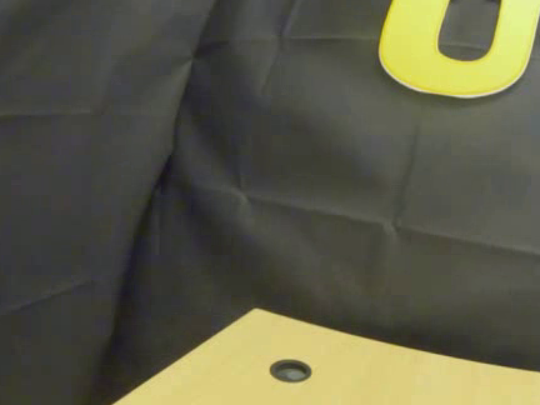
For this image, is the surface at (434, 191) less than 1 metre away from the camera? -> yes
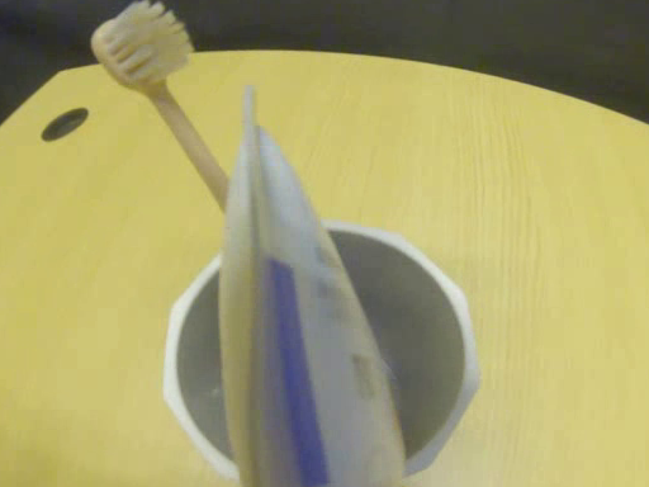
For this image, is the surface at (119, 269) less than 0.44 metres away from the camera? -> yes
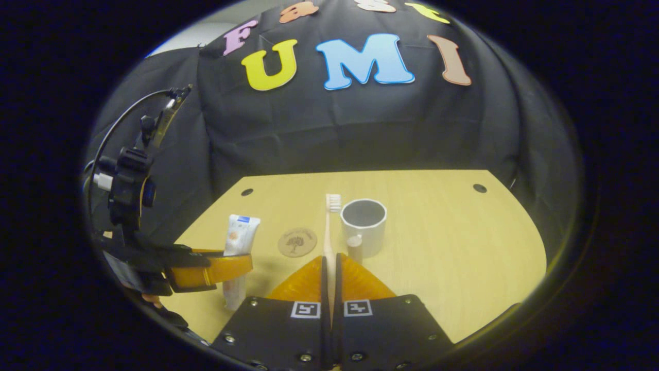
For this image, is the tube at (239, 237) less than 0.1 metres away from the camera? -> no
